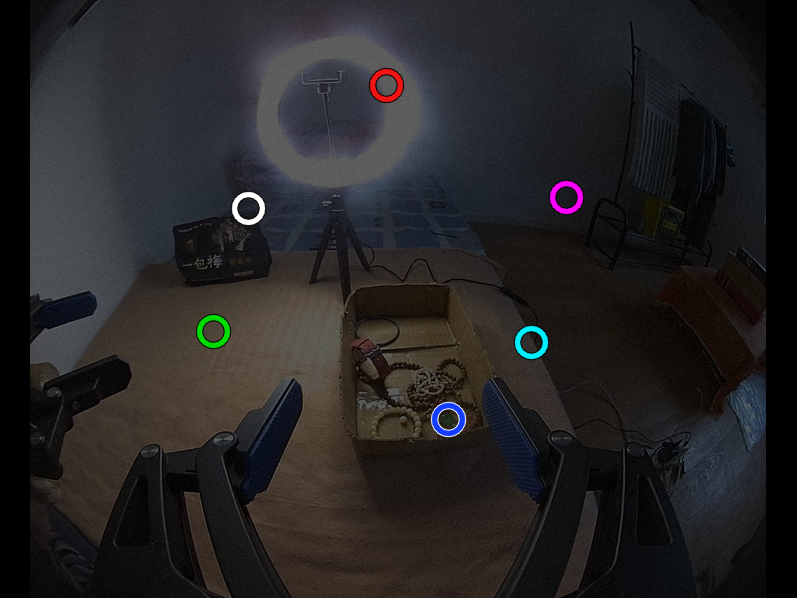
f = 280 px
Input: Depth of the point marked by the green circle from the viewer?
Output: 0.454 m.
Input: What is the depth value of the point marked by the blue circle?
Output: 0.324 m.
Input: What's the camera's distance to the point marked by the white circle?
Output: 1.077 m.
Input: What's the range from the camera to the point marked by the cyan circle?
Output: 0.459 m.
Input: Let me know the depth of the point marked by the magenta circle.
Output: 1.625 m.
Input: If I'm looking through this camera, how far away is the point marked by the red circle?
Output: 0.326 m.
